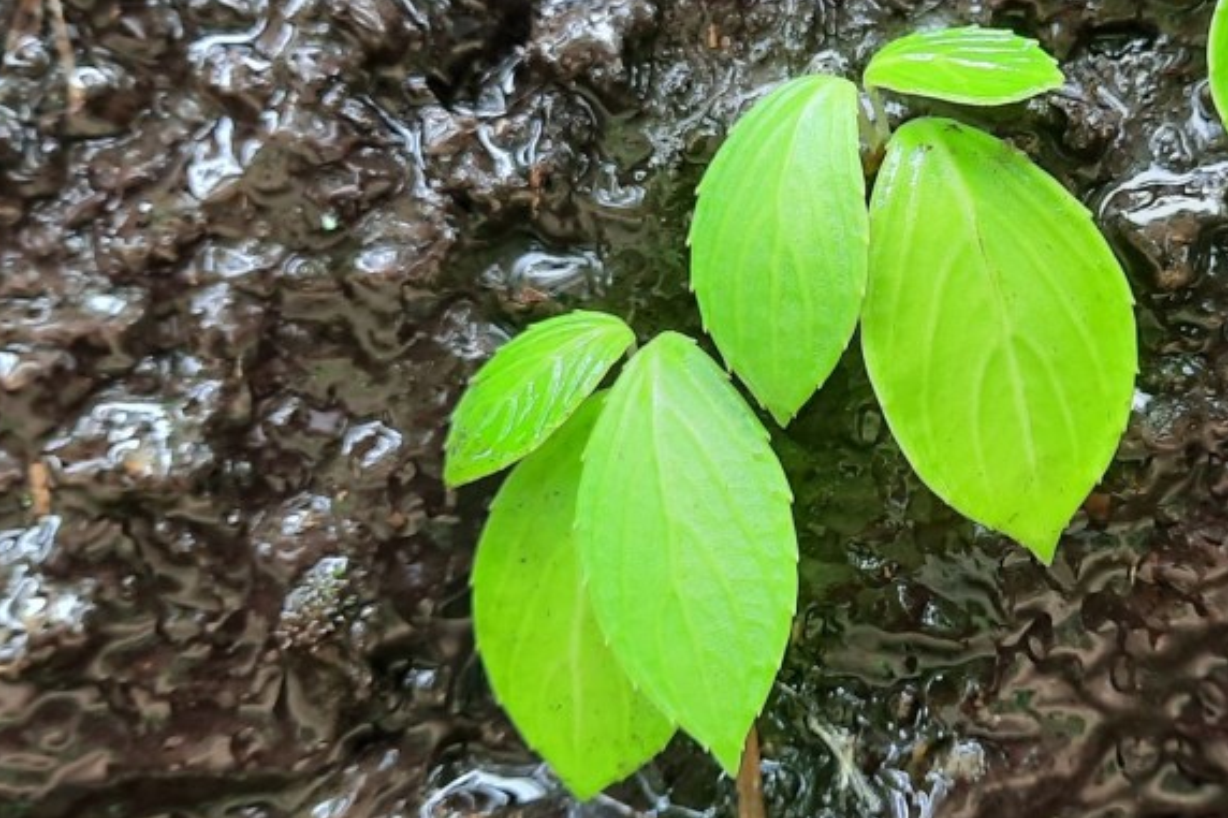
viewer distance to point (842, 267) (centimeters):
14.6
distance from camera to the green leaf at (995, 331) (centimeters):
14.8
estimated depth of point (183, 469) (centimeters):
16.8
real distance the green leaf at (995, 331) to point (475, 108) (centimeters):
6.2
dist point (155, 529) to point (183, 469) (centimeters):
0.7
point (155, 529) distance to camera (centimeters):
17.0
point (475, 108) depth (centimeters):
17.3
